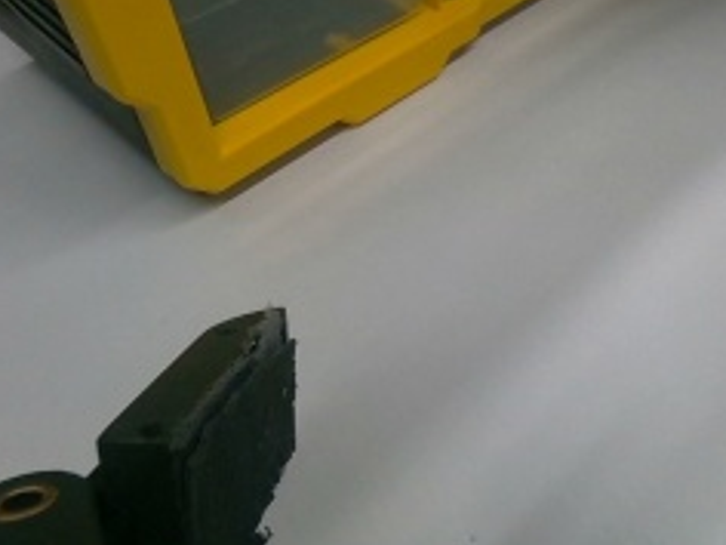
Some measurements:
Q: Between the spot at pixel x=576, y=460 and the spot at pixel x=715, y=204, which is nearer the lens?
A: The spot at pixel x=576, y=460.
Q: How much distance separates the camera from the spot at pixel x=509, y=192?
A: About 262 millimetres.
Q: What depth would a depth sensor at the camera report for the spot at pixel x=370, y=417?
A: About 208 millimetres.
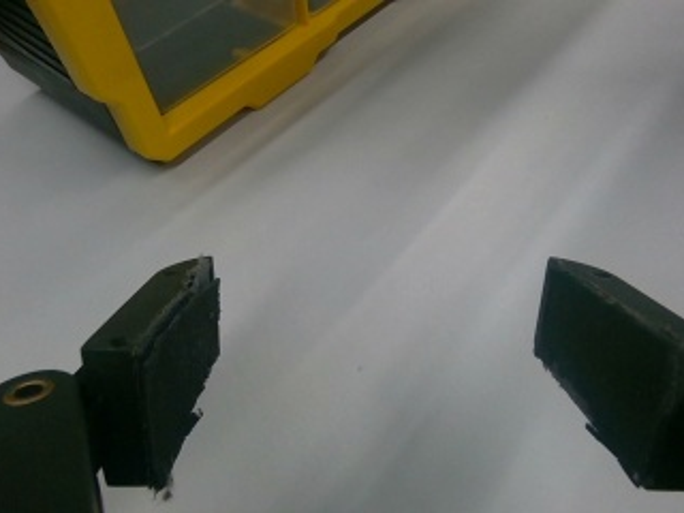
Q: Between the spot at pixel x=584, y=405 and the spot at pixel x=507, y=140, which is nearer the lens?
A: The spot at pixel x=584, y=405.
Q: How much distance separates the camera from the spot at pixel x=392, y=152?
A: About 263 millimetres.
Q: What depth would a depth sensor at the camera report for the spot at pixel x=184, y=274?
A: About 86 millimetres.
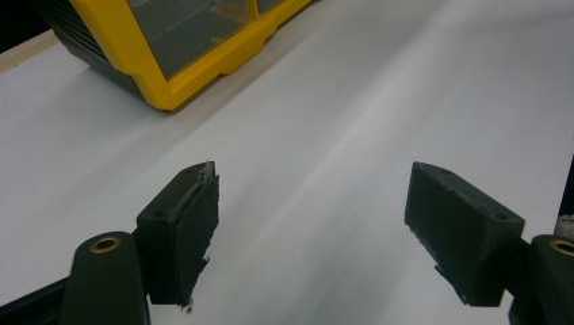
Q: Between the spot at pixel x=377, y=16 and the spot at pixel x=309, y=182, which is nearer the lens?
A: The spot at pixel x=309, y=182.
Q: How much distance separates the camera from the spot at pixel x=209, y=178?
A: About 89 millimetres.
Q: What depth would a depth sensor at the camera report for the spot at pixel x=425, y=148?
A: About 226 millimetres.
